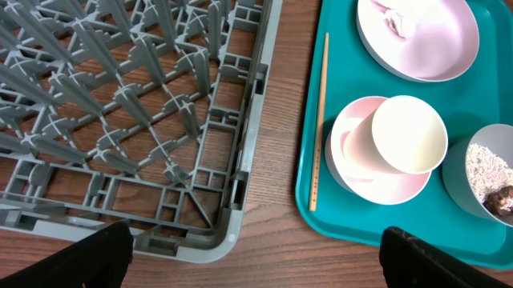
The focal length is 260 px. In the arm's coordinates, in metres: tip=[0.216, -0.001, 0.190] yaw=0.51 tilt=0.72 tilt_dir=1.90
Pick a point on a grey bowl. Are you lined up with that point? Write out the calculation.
Grey bowl: at (492, 137)
Spot straight below the gripper: (234, 223)
Error right in the image: about 0.328 m
Error up in the image: about 0.102 m
Image right, in the arm's axes = (cos(yaw), sin(yaw)) = (cos(0.51), sin(0.51)) = (0.873, 0.488)
Image up, in the arm's axes = (-sin(yaw), cos(yaw)) = (-0.488, 0.873)
Move = error right * image right + error up * image up = 0.328 * (0.873, 0.488) + 0.102 * (-0.488, 0.873) = (0.237, 0.249) m
New position = tip + move = (0.216, -0.001) + (0.237, 0.249) = (0.453, 0.248) m
Distance to move = sqrt(0.237^2 + 0.249^2) = 0.344 m
Lined up (within 0.02 m)? 0.344 >= 0.02, so no
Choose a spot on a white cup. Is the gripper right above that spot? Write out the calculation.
White cup: at (396, 143)
Spot straight below the gripper: (234, 223)
Error right in the image: about 0.147 m
Error up in the image: about 0.070 m
Image right, in the arm's axes = (cos(yaw), sin(yaw)) = (cos(0.51), sin(0.51)) = (0.873, 0.488)
Image up, in the arm's axes = (-sin(yaw), cos(yaw)) = (-0.488, 0.873)
Move = error right * image right + error up * image up = 0.147 * (0.873, 0.488) + 0.070 * (-0.488, 0.873) = (0.094, 0.133) m
New position = tip + move = (0.216, -0.001) + (0.094, 0.133) = (0.310, 0.132) m
Distance to move = sqrt(0.094^2 + 0.133^2) = 0.163 m
Lined up (within 0.02 m)? 0.163 >= 0.02, so no
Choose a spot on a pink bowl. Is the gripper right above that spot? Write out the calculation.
Pink bowl: at (431, 57)
Spot straight below the gripper: (234, 223)
Error right in the image: about 0.282 m
Error up in the image: about 0.226 m
Image right, in the arm's axes = (cos(yaw), sin(yaw)) = (cos(0.51), sin(0.51)) = (0.873, 0.488)
Image up, in the arm's axes = (-sin(yaw), cos(yaw)) = (-0.488, 0.873)
Move = error right * image right + error up * image up = 0.282 * (0.873, 0.488) + 0.226 * (-0.488, 0.873) = (0.136, 0.335) m
New position = tip + move = (0.216, -0.001) + (0.136, 0.335) = (0.352, 0.334) m
Distance to move = sqrt(0.136^2 + 0.335^2) = 0.362 m
Lined up (within 0.02 m)? 0.362 >= 0.02, so no
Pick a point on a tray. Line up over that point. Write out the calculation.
Tray: at (470, 100)
Spot straight below the gripper: (234, 223)
Error right in the image: about 0.342 m
Error up in the image: about 0.166 m
Image right, in the arm's axes = (cos(yaw), sin(yaw)) = (cos(0.51), sin(0.51)) = (0.873, 0.488)
Image up, in the arm's axes = (-sin(yaw), cos(yaw)) = (-0.488, 0.873)
Move = error right * image right + error up * image up = 0.342 * (0.873, 0.488) + 0.166 * (-0.488, 0.873) = (0.218, 0.312) m
New position = tip + move = (0.216, -0.001) + (0.218, 0.312) = (0.434, 0.311) m
Distance to move = sqrt(0.218^2 + 0.312^2) = 0.381 m
Already lined up (within 0.02 m)? 0.381 >= 0.02, so no
